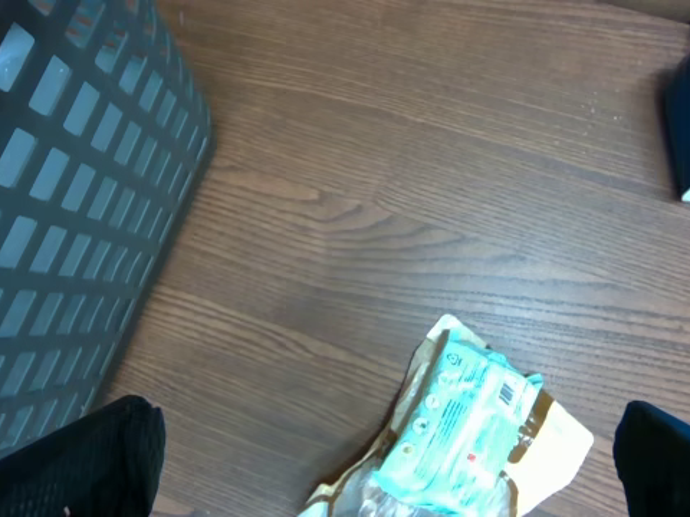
**How much should the claw move across and up or down to aim at the grey slatted basket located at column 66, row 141?**
The sideways and vertical offset from the gripper's axis to the grey slatted basket is 6.2 inches left and 0.9 inches up.

**How much should the claw move across and up or down to aim at the snack bag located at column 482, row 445?**
The sideways and vertical offset from the gripper's axis to the snack bag is 2.9 inches right and 7.7 inches down.

**Looking down the gripper's axis, how far ahead of the tips is the snack bag?**
The forward distance from the fingertips along the gripper's pointing direction to the snack bag is 6.7 inches.

